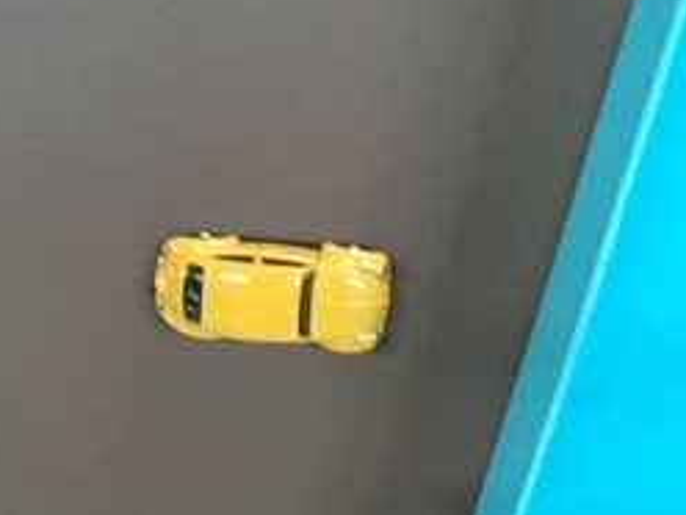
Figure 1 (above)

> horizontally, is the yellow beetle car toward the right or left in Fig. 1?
Left.
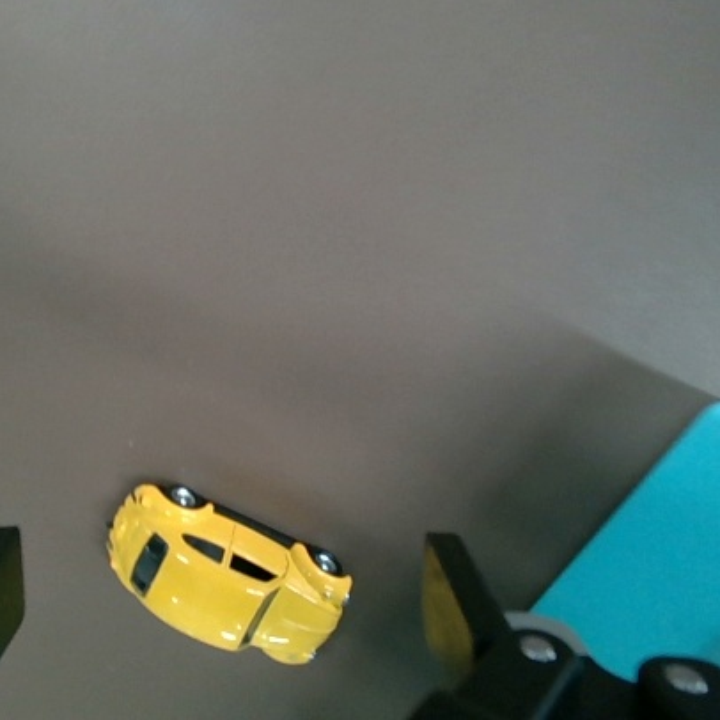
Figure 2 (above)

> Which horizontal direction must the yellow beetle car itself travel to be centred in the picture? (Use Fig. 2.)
Right.
